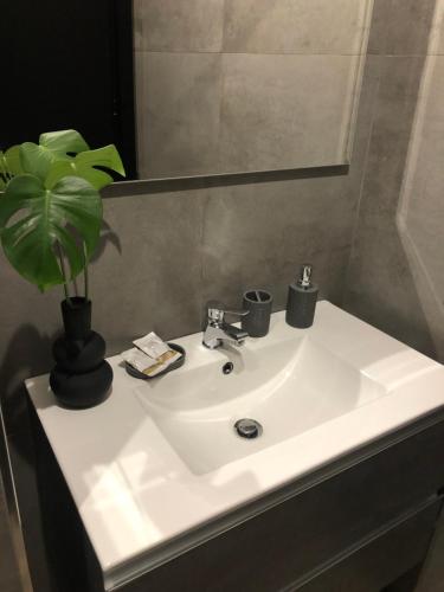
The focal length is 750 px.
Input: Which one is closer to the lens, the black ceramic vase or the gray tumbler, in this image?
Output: The black ceramic vase
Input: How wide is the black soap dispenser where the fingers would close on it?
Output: 0.07 m
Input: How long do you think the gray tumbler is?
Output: 0.11 m
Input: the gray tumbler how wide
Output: 0.06 m
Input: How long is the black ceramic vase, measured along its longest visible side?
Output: 0.22 m
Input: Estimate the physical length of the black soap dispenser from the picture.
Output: 0.15 m
